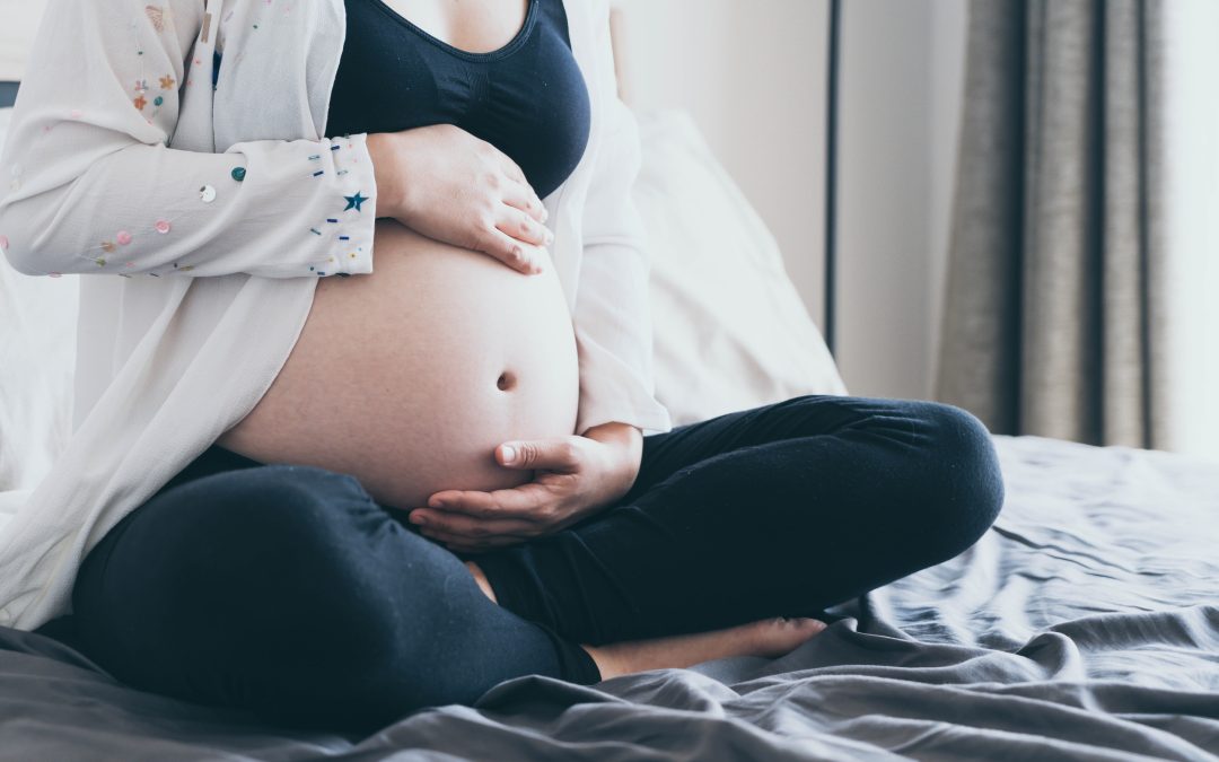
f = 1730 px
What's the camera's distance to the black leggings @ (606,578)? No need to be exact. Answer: 114cm
